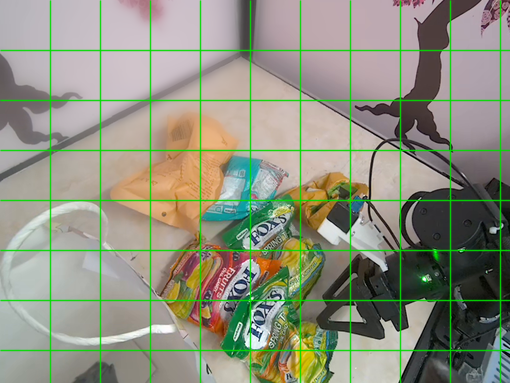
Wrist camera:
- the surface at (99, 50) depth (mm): 669
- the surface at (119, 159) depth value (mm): 641
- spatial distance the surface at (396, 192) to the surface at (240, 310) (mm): 403
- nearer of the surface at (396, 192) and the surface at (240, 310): surface at (240, 310)
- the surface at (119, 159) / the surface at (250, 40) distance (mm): 539
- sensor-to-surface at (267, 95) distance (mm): 814
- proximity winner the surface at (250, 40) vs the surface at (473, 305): surface at (473, 305)
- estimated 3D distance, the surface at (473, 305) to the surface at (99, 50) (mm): 811
